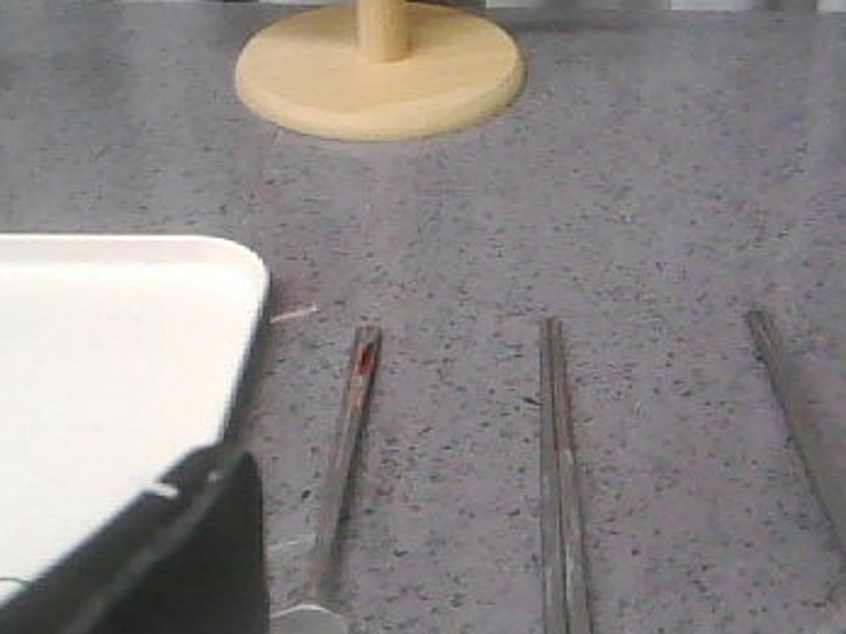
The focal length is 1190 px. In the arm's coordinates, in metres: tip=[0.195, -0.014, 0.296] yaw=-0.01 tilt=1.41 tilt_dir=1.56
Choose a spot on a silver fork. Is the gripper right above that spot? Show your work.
Silver fork: at (324, 550)
Spot straight below the gripper: below the picture
Gap right in the picture: about -0.081 m
Gap up in the picture: about 0.170 m
Picture right, in the arm's axes = (cos(yaw), sin(yaw)) = (cos(-0.01), sin(-0.01)) = (1.000, -0.010)
Picture up, in the arm's axes = (-sin(yaw), cos(yaw)) = (0.010, 1.000)
Move = gap right * picture right + gap up * picture up = -0.081 * (1.000, -0.010) + 0.170 * (0.010, 1.000) = (-0.079, 0.171) m
New position = tip + move = (0.195, -0.014) + (-0.079, 0.171) = (0.116, 0.157) m
Distance to move = sqrt((-0.079)^2 + 0.171^2) = 0.188 m
Lined up (within 0.02 m)? 0.188 >= 0.02, so no
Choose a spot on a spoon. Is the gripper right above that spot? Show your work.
Spoon: at (832, 525)
Spot straight below the gripper: below the picture
Gap right in the picture: about 0.071 m
Gap up in the picture: about 0.186 m
Picture right, in the arm's axes = (cos(yaw), sin(yaw)) = (cos(-0.01), sin(-0.01)) = (1.000, -0.010)
Picture up, in the arm's axes = (-sin(yaw), cos(yaw)) = (0.010, 1.000)
Move = gap right * picture right + gap up * picture up = 0.071 * (1.000, -0.010) + 0.186 * (0.010, 1.000) = (0.073, 0.185) m
New position = tip + move = (0.195, -0.014) + (0.073, 0.185) = (0.268, 0.171) m
Distance to move = sqrt(0.073^2 + 0.185^2) = 0.199 m
Lined up (within 0.02 m)? 0.199 >= 0.02, so no
